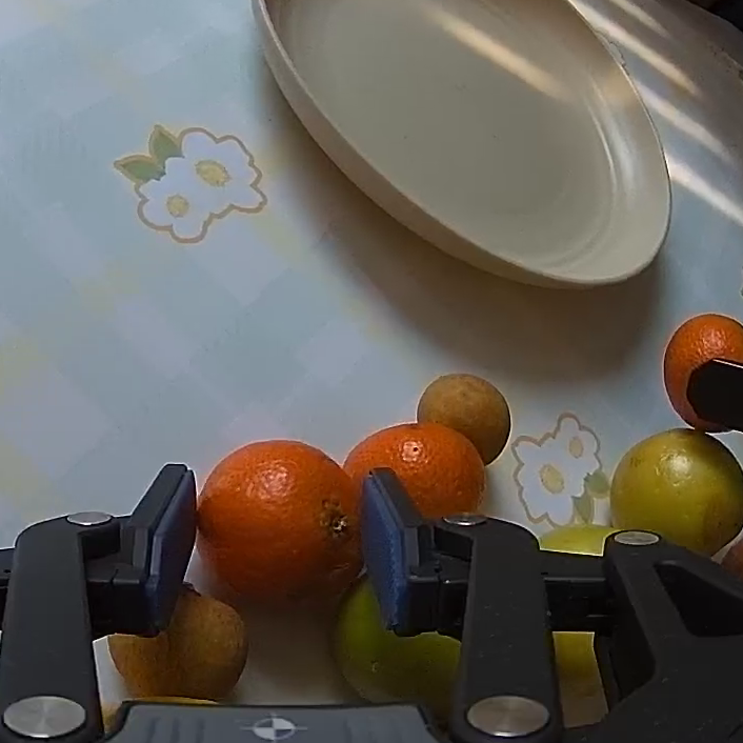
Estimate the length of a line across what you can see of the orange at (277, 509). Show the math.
Real span: about 3.3 cm
Edges: (275, 440), (280, 600)
Span in pixels = sqrt((280 - 275)^2 + (600 - 440)^2) = 160 px
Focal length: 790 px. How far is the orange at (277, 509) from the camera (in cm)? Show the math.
Depth = focal length * real span / span in pixels = 790 * 3.3 / 160 = 16.3 cm
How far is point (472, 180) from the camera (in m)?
0.281
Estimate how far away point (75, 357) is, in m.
0.188
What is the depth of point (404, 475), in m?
0.178
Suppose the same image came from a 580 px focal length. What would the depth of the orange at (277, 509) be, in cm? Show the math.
Depth = focal length * real span / span in pixels = 580 * 3.3 / 160 = 12.0 cm
